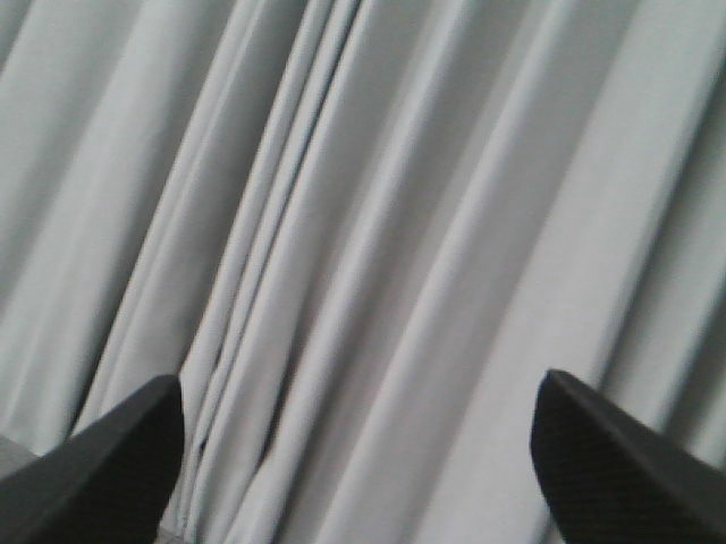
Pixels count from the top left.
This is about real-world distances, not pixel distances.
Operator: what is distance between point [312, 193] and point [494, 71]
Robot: The distance is about 26.4 cm.
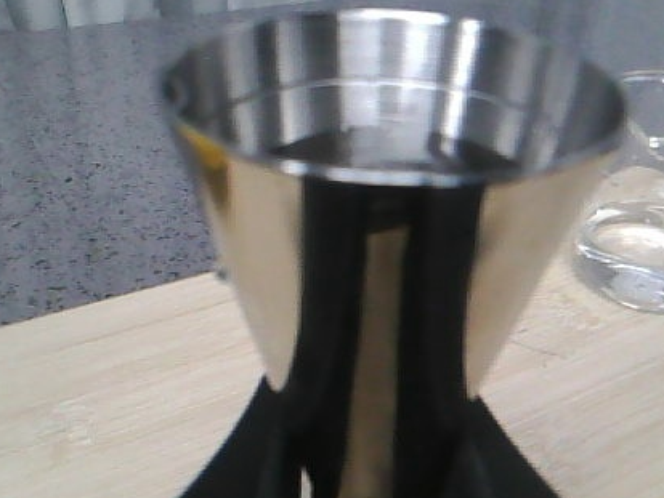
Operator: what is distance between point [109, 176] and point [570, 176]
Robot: The distance is about 30.5 cm.
